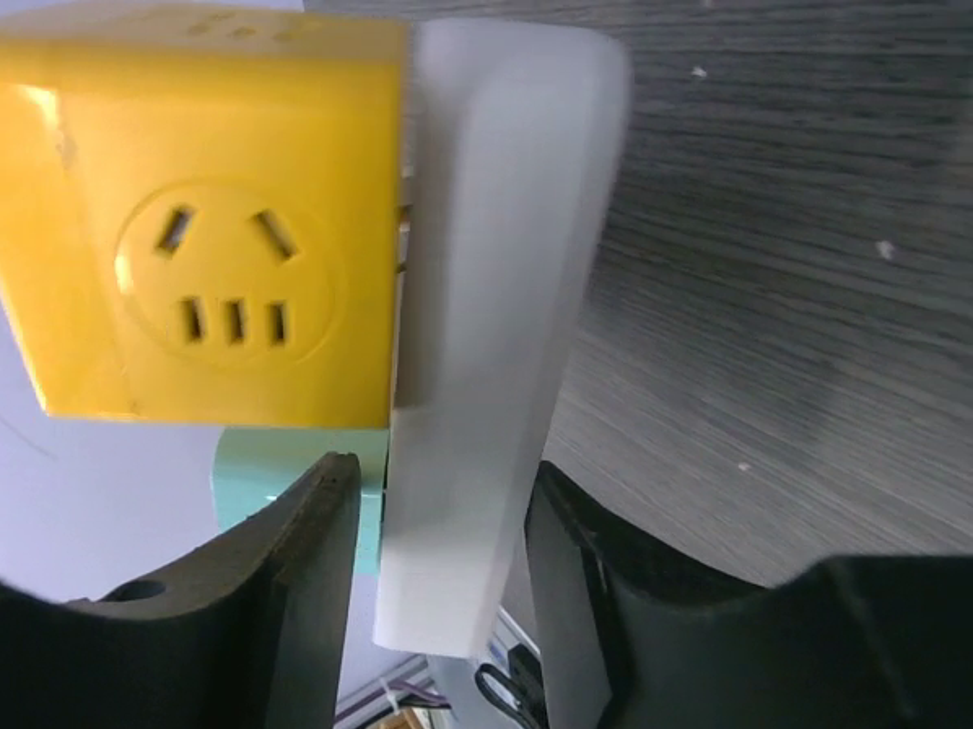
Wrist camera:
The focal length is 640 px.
Which way should the yellow cube socket at 192,244 slide to reach the nearer side edge of the photo, left or right?
left
In a pixel editor, which arrow, right or left, would you hold to drag a marker placed on the yellow cube socket at 192,244 over to the white plug at 485,326?
right
